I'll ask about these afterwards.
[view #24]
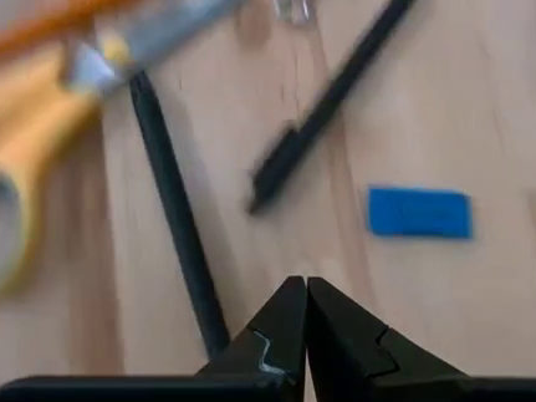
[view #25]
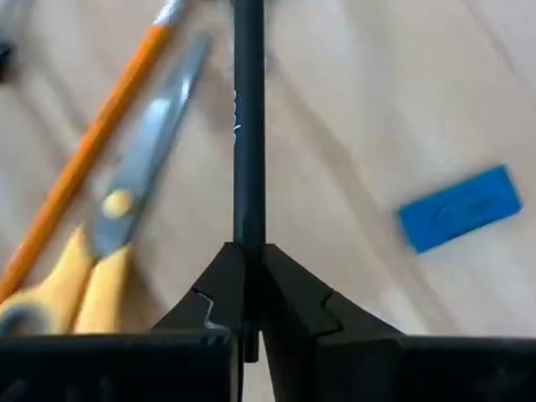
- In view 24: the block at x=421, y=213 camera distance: 0.17 m
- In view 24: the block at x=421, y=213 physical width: 0.02 m
